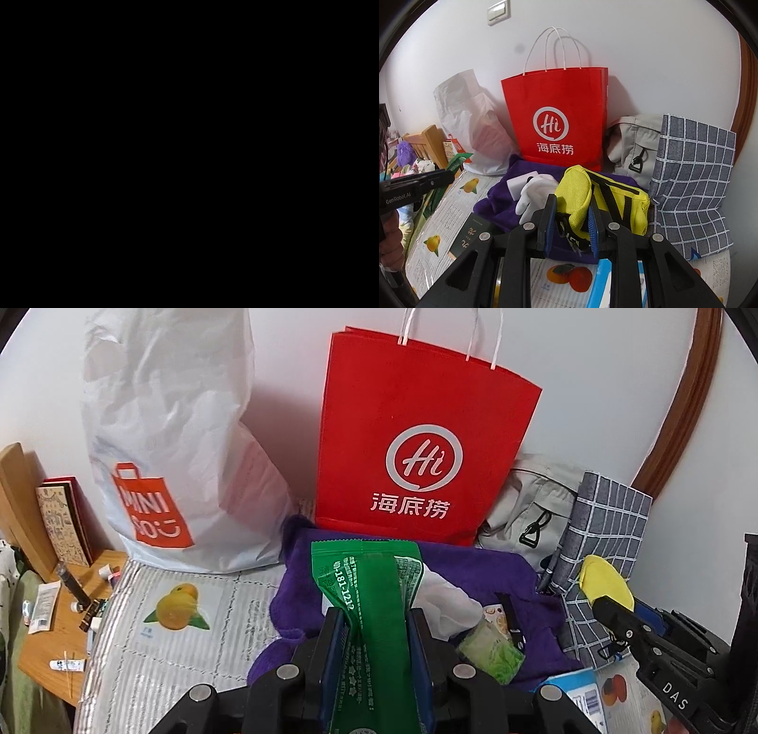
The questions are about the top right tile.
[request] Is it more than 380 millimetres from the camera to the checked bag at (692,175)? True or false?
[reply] False
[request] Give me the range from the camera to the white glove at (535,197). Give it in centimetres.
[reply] Estimated at 27.1 centimetres.
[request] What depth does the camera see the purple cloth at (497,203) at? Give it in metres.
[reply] Depth: 0.312 metres.
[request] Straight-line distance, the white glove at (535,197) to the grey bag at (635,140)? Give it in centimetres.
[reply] Looks like 24.2 centimetres.
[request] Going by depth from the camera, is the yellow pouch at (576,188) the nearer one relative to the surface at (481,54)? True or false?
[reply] True
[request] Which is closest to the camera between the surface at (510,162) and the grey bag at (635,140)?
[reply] That's the grey bag at (635,140).
